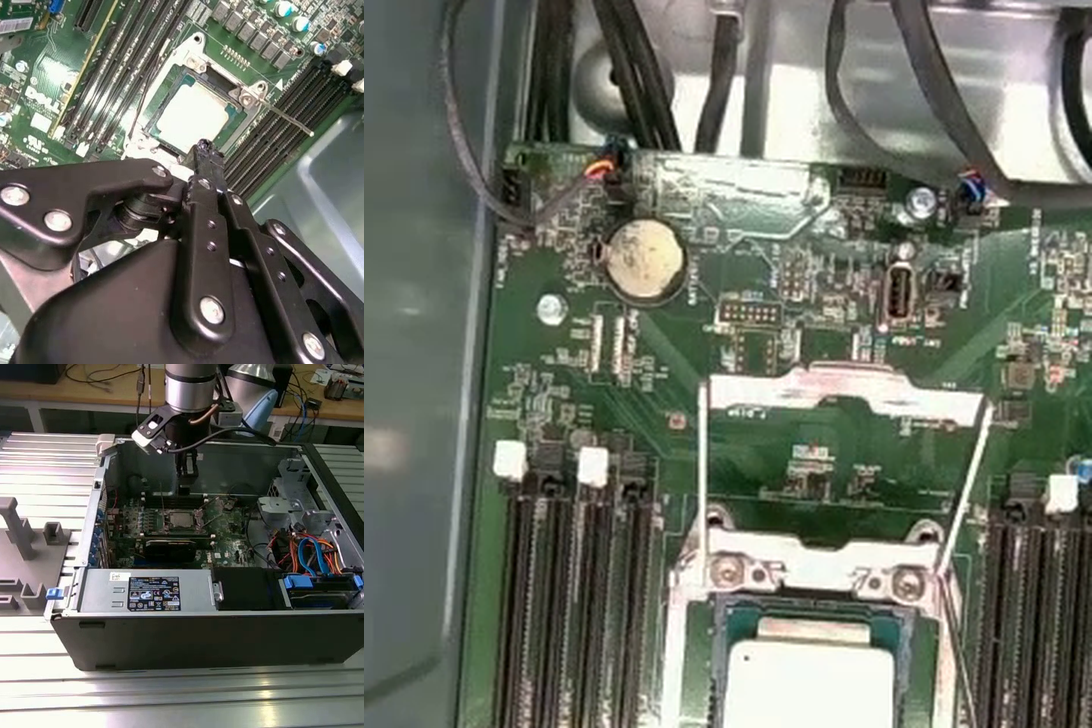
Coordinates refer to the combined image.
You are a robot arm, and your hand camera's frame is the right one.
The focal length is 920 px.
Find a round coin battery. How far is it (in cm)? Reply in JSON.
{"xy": [645, 256], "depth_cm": 23.4}
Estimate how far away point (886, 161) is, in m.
0.253
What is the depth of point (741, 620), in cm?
23.4
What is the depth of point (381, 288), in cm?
18.0
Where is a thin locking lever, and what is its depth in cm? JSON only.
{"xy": [963, 670], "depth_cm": 23.4}
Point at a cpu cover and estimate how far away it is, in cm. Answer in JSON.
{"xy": [842, 390], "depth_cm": 23.8}
